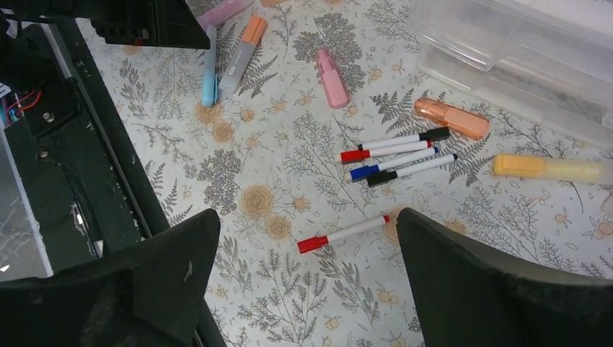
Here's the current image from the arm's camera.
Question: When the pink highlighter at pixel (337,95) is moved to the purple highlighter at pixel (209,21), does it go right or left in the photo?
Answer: Left.

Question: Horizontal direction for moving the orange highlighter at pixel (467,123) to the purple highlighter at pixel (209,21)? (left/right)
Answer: Left.

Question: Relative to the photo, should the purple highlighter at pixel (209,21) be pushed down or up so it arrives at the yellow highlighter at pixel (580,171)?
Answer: Down.

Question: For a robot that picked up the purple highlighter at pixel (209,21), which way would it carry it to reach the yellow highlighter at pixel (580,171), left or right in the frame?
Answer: Right.

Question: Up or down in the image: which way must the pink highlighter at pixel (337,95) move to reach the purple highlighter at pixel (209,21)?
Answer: Up.

